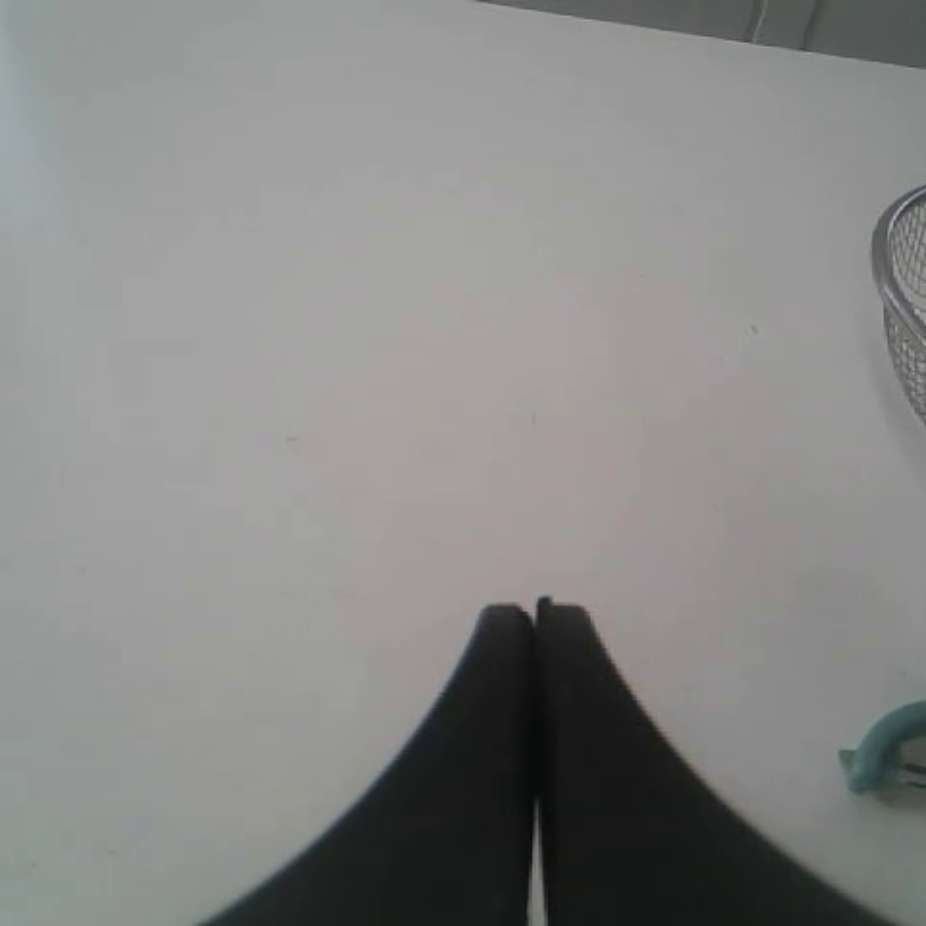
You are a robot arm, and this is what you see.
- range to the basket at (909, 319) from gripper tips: 27cm
